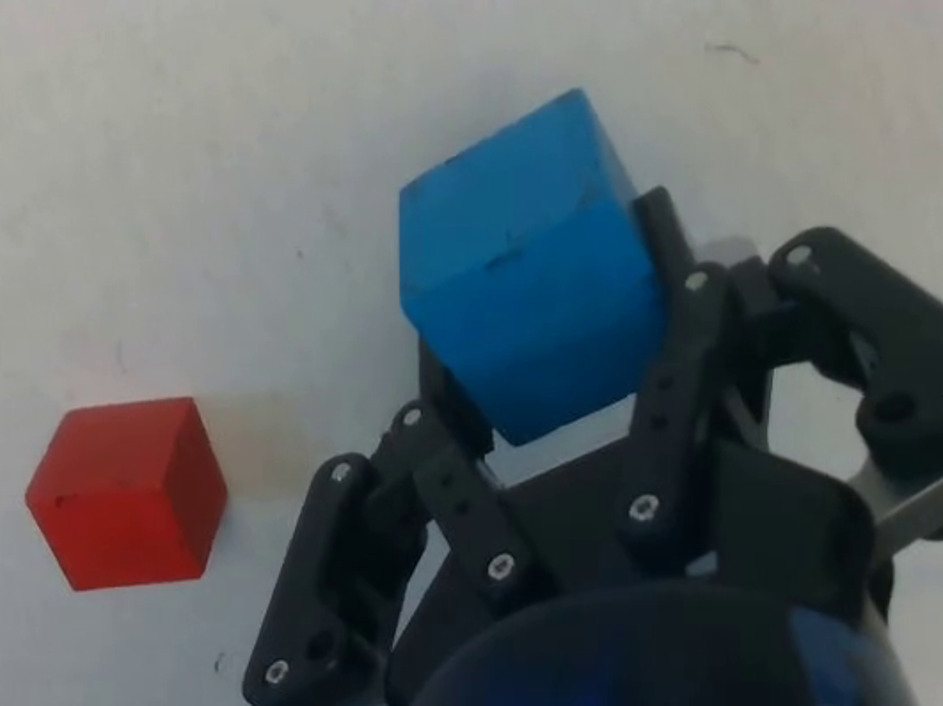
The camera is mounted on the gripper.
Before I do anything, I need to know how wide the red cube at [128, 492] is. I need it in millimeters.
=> Looks like 74 millimeters.
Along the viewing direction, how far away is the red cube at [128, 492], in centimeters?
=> I'd say 37 centimeters.
